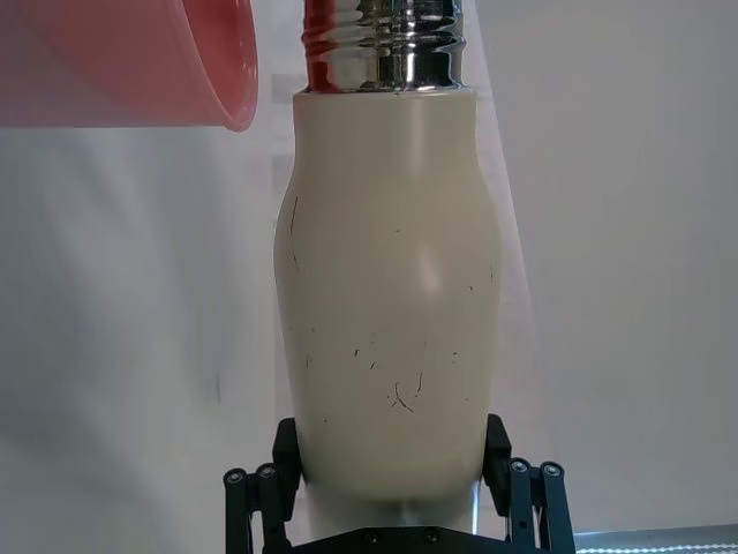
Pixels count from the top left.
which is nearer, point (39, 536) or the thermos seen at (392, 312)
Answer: The thermos seen at (392, 312).
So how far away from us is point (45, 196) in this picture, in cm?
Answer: Around 16.4 centimetres.
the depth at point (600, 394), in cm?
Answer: Around 66.1 centimetres.
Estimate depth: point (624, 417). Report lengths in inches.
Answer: Around 26.0 inches.
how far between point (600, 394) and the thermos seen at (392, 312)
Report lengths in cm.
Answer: Around 65.9 centimetres.
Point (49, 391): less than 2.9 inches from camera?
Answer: No.
